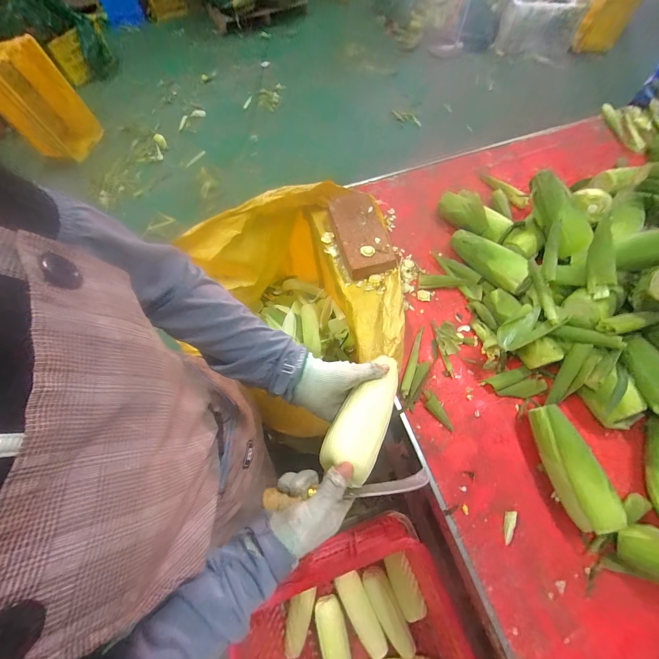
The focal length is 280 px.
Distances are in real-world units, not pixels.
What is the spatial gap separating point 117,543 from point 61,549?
0.080 feet

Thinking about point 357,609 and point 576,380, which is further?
point 357,609

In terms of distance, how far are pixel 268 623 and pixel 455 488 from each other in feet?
1.812

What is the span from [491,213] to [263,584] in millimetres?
780

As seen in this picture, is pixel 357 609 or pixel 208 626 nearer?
pixel 208 626

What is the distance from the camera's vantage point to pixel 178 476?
0.207 metres

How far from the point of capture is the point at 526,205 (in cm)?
76.6

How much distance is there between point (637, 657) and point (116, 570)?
0.709 meters

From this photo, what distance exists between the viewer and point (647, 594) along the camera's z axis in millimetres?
438

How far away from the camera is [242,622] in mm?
249

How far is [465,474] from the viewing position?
20.31 inches

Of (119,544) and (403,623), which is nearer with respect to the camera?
(119,544)

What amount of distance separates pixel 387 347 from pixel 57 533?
491mm

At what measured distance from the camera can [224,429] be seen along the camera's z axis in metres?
0.404

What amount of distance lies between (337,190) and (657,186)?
0.678 metres

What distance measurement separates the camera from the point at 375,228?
693 mm

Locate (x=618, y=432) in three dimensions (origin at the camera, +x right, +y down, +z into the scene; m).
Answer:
(0.541, 0.193, 0.530)

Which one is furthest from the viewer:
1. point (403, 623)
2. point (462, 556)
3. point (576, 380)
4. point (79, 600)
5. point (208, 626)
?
point (403, 623)

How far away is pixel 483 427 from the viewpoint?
0.547 metres

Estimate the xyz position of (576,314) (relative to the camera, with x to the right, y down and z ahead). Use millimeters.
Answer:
(467, -28, 536)

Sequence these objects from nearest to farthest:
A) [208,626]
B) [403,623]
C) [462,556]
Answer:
[208,626]
[462,556]
[403,623]

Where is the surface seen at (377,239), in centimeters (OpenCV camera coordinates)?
(11.2, -21.0, 66.6)

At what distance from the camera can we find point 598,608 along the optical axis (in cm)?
43.4
